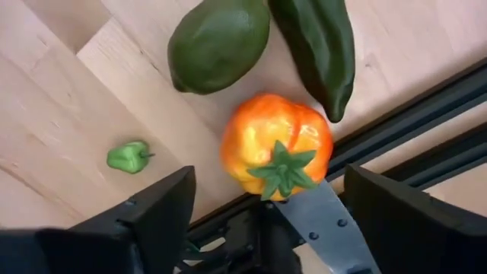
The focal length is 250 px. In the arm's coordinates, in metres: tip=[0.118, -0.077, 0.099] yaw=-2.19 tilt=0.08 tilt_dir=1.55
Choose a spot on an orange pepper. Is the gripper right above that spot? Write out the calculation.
Orange pepper: at (277, 144)
Where the gripper would land: (265, 133)
Offset right in the picture ≈ 0.008 m
Offset up in the picture ≈ -0.006 m
Picture right, in the arm's axes = (cos(yaw), sin(yaw)) = (cos(-2.19), sin(-2.19)) = (-0.580, -0.814)
Picture up, in the arm's axes = (-sin(yaw), cos(yaw)) = (0.814, -0.580)
Move = offset right · picture right + offset up · picture up = 0.008 · (-0.580, -0.814) + (-0.006) · (0.814, -0.580) = (-0.010, -0.003) m
Goal = tip + move = (0.118, -0.077) + (-0.010, -0.003) = (0.108, -0.080) m
Length of the move = √((-0.010)² + (-0.003)²) = 0.010 m
Lined up (within 0.02 m)? 0.010 < 0.02, so yes
